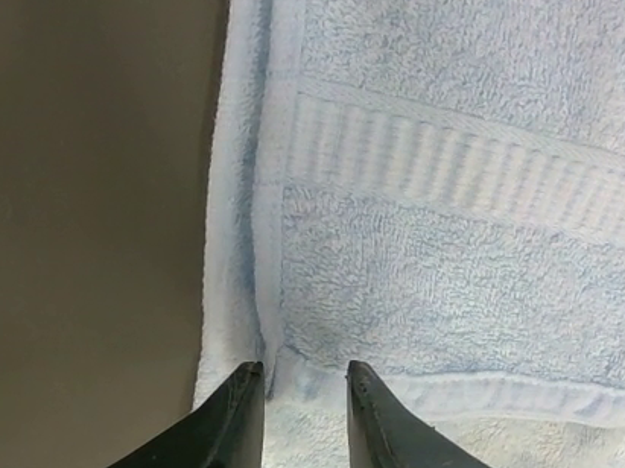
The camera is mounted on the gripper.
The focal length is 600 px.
- left or right from the gripper to the towel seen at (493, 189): right
- end effector to the towel axial (mm): 40
